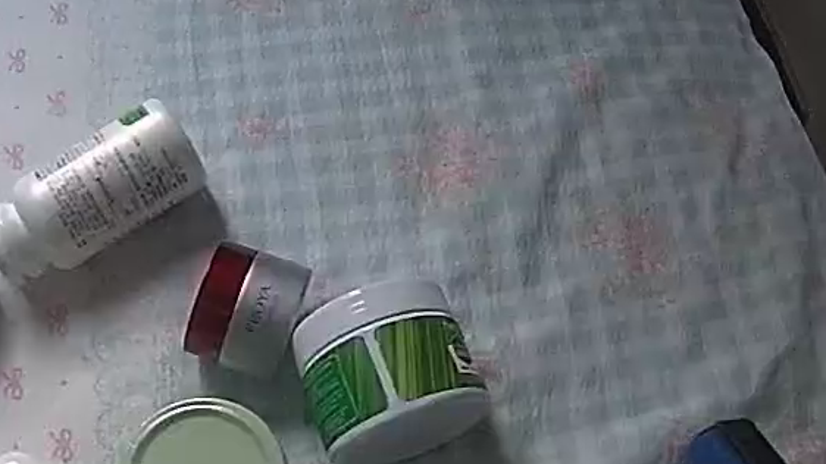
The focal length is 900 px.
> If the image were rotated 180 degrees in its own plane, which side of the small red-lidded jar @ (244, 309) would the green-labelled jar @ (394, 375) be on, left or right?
Left.
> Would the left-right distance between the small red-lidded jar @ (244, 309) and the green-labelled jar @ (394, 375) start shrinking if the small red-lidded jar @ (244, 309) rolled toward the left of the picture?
No.
